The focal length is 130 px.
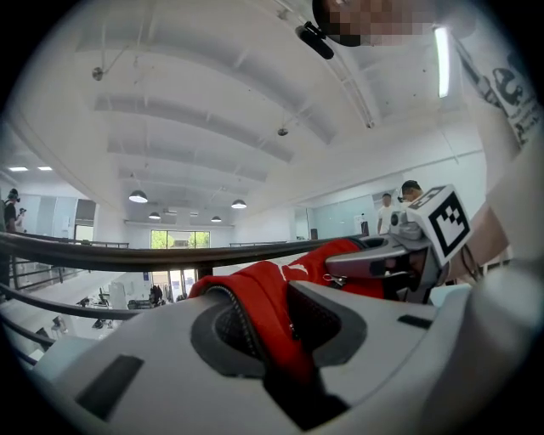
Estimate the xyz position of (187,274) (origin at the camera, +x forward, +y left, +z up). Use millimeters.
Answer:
(5948, 4764, -3121)

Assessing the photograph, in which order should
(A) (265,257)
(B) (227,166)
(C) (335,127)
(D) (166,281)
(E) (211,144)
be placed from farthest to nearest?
(D) (166,281) → (B) (227,166) → (E) (211,144) → (C) (335,127) → (A) (265,257)

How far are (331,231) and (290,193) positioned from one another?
247.6 centimetres

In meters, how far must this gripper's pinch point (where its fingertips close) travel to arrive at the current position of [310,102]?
3.125

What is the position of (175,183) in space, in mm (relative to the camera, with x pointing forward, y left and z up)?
(4112, 3757, 1315)

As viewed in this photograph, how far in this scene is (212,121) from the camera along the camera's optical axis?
2.448 meters

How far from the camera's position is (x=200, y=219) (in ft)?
20.024

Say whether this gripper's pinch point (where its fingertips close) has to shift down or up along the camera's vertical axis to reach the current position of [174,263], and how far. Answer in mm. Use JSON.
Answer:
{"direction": "down", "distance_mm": 111}

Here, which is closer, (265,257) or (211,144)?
(265,257)

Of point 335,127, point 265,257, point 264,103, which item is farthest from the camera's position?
point 335,127

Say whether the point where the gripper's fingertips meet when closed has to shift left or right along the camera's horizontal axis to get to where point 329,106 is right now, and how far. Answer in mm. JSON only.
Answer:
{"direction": "right", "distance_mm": 1191}

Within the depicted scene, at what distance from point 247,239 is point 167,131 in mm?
5259

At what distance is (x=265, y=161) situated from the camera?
13.994 feet

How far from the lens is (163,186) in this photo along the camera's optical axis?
421.2cm

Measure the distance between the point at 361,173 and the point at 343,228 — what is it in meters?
2.634

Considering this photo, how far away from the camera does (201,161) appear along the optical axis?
12.066ft

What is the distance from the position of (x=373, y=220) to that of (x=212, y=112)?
5719 mm

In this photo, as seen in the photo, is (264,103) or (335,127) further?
(335,127)

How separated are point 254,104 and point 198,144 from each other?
6.559 feet

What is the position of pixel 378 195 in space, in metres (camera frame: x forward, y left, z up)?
(4.029, -3.949, 0.851)

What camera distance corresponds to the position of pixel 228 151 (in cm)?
358.7

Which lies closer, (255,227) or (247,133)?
(247,133)

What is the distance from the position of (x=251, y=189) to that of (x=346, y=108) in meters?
4.738

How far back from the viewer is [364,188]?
356.3cm

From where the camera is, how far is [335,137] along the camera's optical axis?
3.014m

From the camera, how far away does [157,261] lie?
342mm

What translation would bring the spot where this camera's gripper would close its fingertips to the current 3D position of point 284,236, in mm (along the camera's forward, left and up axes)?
(4565, -371, -624)
